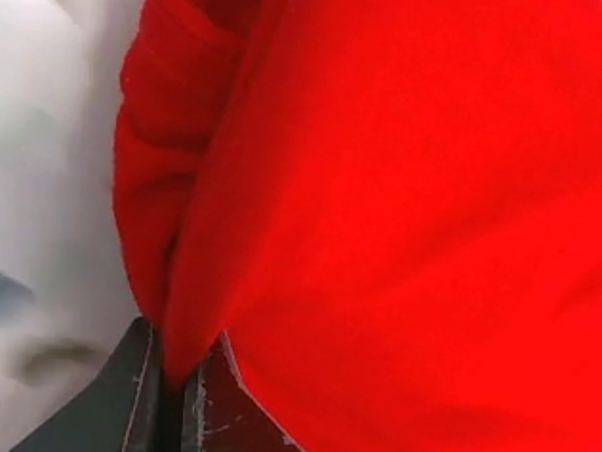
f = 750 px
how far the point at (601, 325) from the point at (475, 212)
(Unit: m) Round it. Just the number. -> 0.07
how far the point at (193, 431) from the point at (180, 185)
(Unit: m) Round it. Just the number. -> 0.06
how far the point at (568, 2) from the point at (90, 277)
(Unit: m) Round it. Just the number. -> 0.12
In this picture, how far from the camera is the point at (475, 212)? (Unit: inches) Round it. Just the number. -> 7
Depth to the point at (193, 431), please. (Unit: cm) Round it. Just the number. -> 9
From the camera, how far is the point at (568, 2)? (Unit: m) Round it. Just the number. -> 0.16
